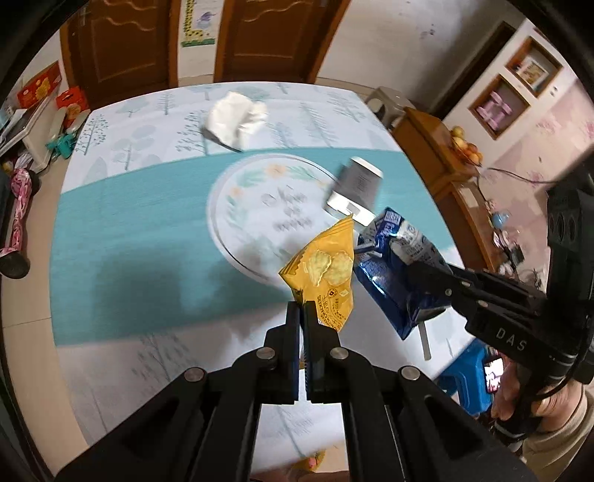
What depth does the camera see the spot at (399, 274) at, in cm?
around 16.3 cm
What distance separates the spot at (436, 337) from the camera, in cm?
around 28.1 cm
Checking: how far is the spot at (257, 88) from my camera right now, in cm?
around 39.9 cm
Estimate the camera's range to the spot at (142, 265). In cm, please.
around 21.8 cm
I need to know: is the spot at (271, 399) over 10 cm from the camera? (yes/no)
no
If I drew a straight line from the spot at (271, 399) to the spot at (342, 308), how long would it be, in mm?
around 90 mm
